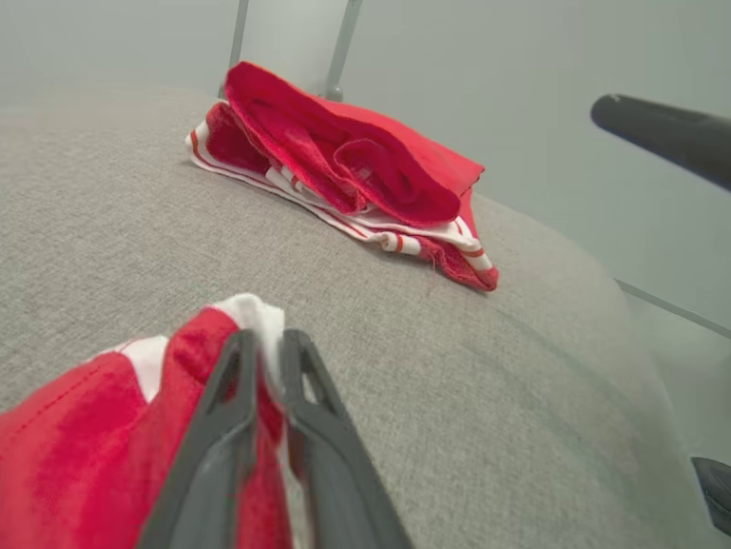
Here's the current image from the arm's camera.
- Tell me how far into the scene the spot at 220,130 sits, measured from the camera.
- 10.3 inches.
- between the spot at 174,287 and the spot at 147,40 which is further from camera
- The spot at 147,40 is the farther one.
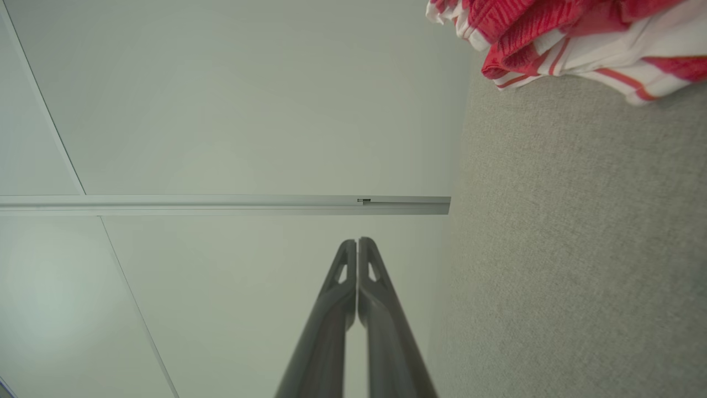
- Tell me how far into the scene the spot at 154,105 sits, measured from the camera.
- 25.3 inches.
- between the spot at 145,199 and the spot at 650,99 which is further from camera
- The spot at 145,199 is the farther one.
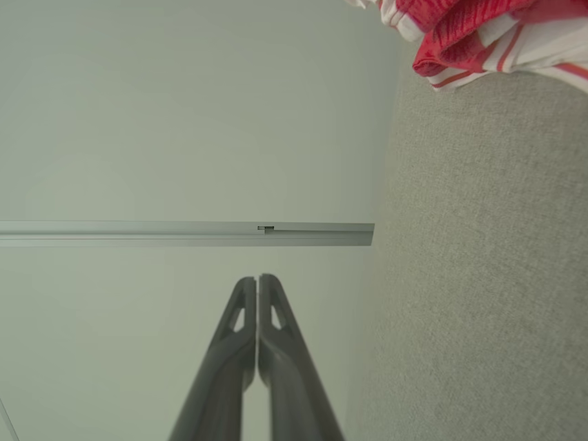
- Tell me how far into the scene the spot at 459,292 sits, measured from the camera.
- 9.1 inches.
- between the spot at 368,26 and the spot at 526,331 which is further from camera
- The spot at 368,26 is the farther one.
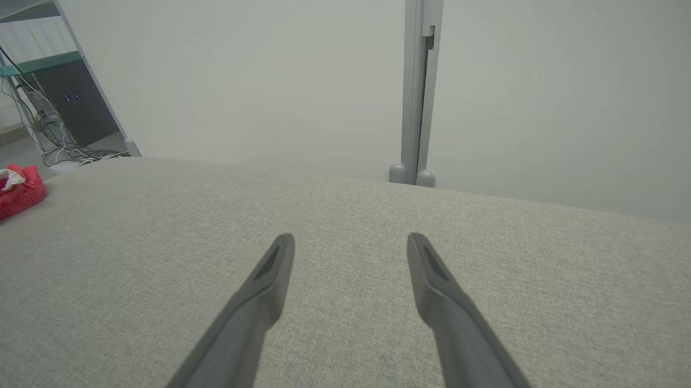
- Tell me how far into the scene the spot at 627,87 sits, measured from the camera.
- 16.2 inches.
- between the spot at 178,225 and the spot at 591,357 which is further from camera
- The spot at 178,225 is the farther one.
